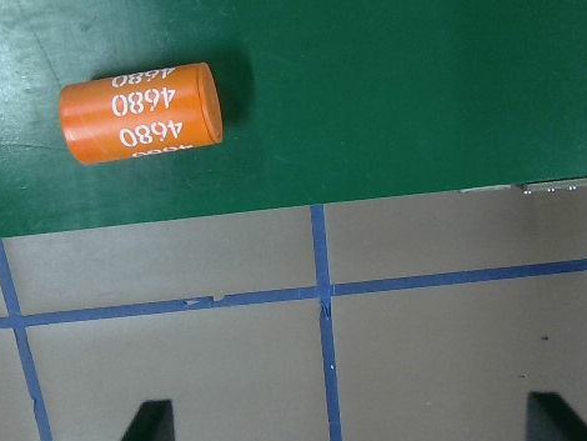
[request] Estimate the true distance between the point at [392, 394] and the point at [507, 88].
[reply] 274 mm
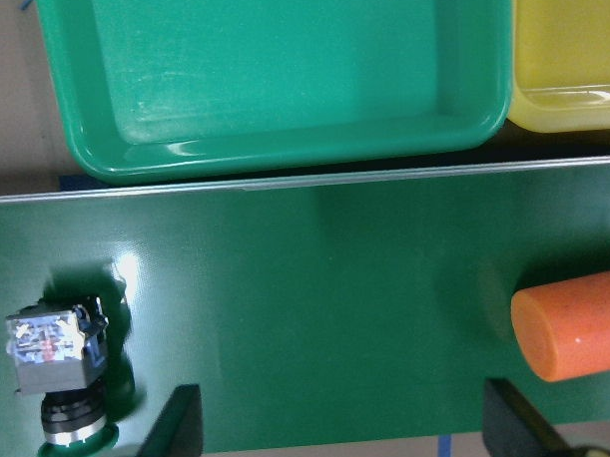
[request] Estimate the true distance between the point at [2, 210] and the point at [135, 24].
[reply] 126 mm
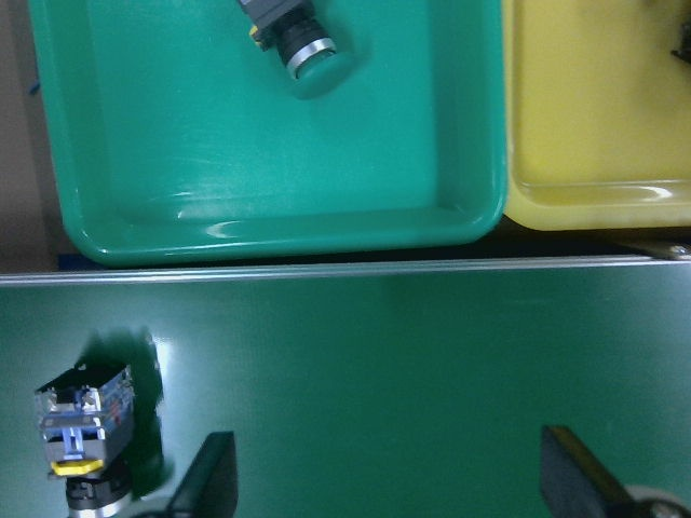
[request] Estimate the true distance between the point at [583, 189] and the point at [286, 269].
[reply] 187 mm
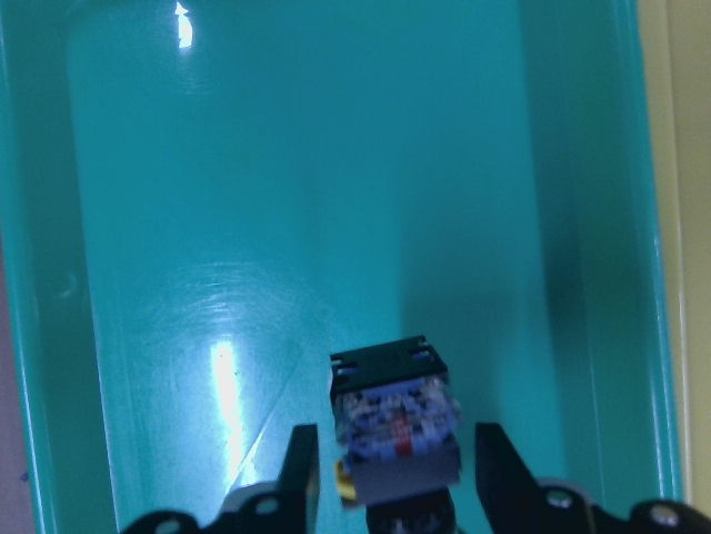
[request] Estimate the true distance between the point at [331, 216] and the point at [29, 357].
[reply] 134 mm
